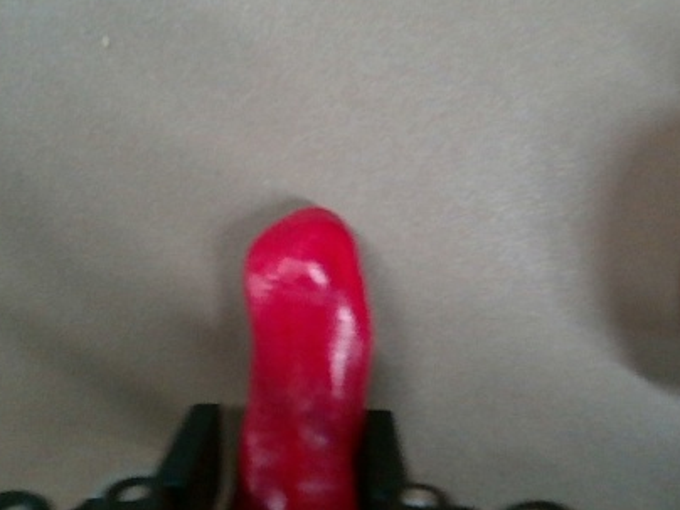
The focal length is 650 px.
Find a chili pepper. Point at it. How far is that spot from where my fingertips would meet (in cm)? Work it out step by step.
Where the fingertips would meet: at (289, 469), depth: about 16.4 cm
Chili pepper: at (302, 401), depth: about 13.3 cm
Ahead = object depth - fingertip depth = 13.3 - 16.4 = -3.1 cm
Right of the fingertips: about 0.5 cm
Down from the fingertips: about -2.6 cm
Straight-line distance = sqrt(ahead^2 + right^2 + down^2) = sqrt((-3.1)^2 + 0.5^2 + (-2.6)^2) = 4.1 cm
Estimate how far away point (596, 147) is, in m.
0.157
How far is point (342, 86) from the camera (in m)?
0.153
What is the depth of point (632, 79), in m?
0.155
